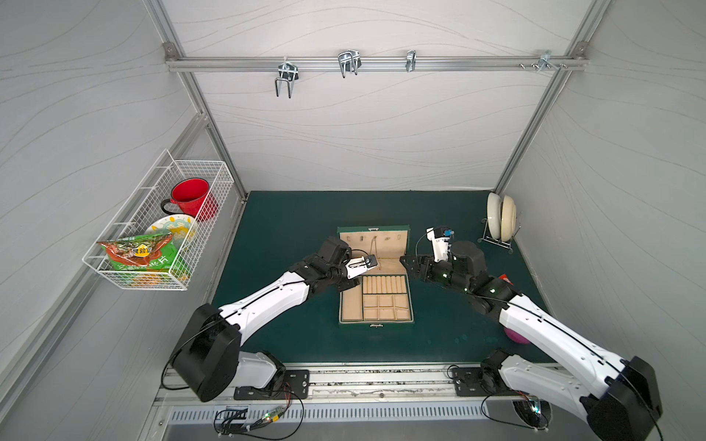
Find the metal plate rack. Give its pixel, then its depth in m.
(507, 245), 1.016 m
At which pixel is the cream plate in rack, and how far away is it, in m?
(508, 214), 0.942 m
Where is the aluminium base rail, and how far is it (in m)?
(423, 382), 0.768 m
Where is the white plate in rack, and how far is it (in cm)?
(494, 200), 98.0 cm
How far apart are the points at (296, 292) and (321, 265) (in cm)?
10.5
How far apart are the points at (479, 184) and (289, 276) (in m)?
1.008
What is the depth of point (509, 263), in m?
1.020
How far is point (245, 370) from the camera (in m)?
0.532
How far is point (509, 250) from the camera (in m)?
1.021
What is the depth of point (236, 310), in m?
0.464
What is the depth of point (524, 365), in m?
0.609
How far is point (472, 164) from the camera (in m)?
1.173
